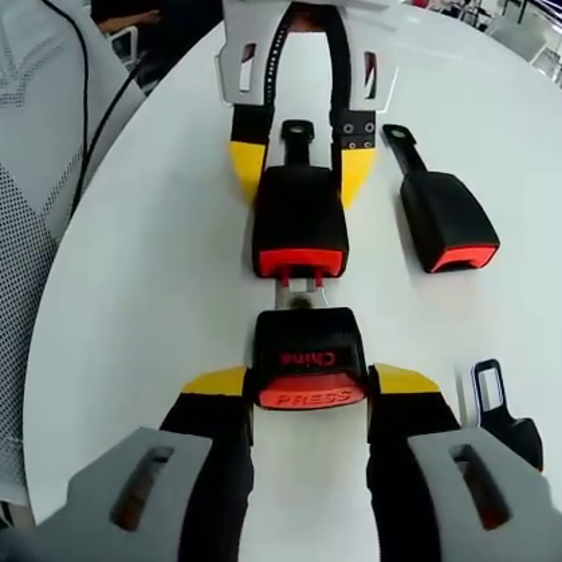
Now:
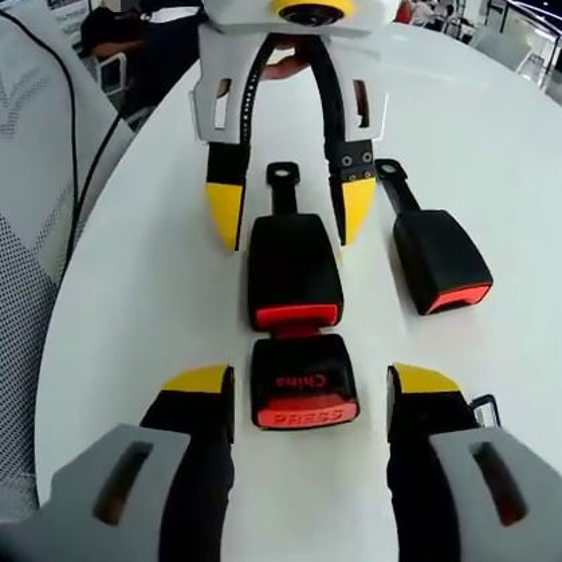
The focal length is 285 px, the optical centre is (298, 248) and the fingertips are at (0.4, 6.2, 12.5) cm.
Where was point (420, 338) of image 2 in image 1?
[424, 296]
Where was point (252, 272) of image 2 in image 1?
[259, 216]
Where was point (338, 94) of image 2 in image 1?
[348, 64]
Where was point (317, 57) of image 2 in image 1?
[332, 27]
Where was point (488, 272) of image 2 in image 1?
[495, 234]
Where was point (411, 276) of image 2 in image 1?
[417, 233]
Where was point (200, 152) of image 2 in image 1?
[223, 114]
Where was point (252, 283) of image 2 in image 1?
[258, 227]
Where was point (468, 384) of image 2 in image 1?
[469, 349]
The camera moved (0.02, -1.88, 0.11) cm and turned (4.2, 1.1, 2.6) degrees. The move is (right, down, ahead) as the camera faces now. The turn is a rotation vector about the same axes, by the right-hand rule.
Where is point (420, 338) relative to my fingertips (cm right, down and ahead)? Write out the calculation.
Same point in image 1: (424, 296)
Lens distortion: too large to triangulate
Estimated depth: about 16.0 cm
Right of the camera: about 7.6 cm
Down from the camera: about 5.7 cm
Offset = (right, down, depth) - fingertips = (7.6, 5.7, 16.0) - (0.4, 6.2, 12.5) = (7.2, -0.5, 3.5) cm
Between the fingers? no
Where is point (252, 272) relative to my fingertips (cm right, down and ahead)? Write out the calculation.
Same point in image 1: (259, 216)
Lens distortion: small
Without the rotation = (259, 216) rotated by (-4.2, -1.1, -2.6) degrees = (253, 239)
Shift in y = 239 - 272 = -33 px
Pixels from centre = 239 - 248 = -9 px
Depth = (focal length * move down - pixels from centre * move ahead) / shift = (285 * (-1.88) - (-9) * 0.11) / (-33) = (-535.8 - (-0.99)) / (-33) = -534.81 / (-33) = 16.2 cm
Right of the camera = (x - centre x) * depth / focal length = (252 - 298) * 16.2 / 285 = -2.6 cm
Down from the camera = (y - centre y) * depth / focal length = (272 - 248) * 16.2 / 285 = 1.4 cm
Offset = (right, down, depth) - fingertips = (-2.6, 1.4, 16.2) - (0.4, 6.2, 12.5) = (-3.0, -4.8, 3.7) cm
Between the fingers? no
